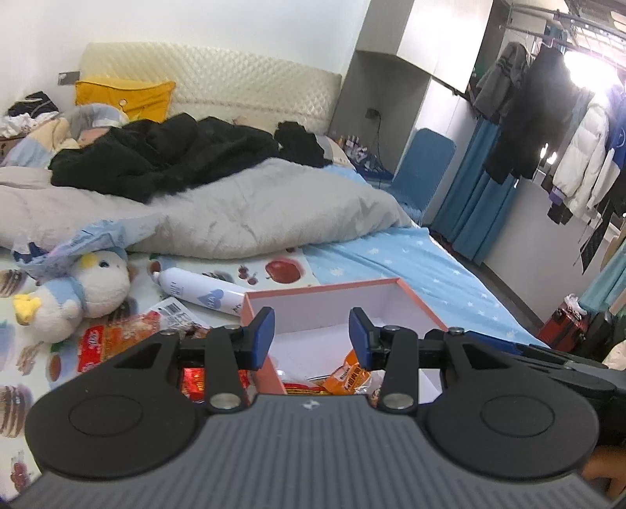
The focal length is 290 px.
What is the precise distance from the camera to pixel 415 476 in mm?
37

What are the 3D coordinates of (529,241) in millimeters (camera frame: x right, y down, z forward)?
(1773, -38, 1905)

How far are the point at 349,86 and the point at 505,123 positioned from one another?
3.960 feet

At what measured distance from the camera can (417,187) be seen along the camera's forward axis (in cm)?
190.0

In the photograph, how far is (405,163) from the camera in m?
1.976

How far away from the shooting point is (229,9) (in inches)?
53.89

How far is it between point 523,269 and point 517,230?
1.086 ft

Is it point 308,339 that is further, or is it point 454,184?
point 454,184

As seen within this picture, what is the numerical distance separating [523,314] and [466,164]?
1.380m

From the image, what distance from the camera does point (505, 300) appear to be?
1991 mm

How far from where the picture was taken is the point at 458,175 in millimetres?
2341

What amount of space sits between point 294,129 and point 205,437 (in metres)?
1.704

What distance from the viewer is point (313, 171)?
41.00 inches

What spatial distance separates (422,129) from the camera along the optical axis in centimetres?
183.4

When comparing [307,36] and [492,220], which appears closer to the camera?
[307,36]

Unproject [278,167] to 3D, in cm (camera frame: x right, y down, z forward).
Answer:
(-11.2, -26.3, 95.4)

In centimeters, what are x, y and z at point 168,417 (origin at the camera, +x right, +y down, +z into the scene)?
(-3.1, 3.7, 4.9)

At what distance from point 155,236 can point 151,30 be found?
1632 millimetres

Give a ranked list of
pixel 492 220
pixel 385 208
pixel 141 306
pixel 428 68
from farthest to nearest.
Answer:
pixel 492 220, pixel 428 68, pixel 385 208, pixel 141 306

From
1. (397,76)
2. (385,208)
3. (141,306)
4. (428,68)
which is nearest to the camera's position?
(141,306)

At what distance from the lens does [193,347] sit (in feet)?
0.291

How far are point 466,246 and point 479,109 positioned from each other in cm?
135.3

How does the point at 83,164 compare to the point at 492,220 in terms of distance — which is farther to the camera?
the point at 492,220
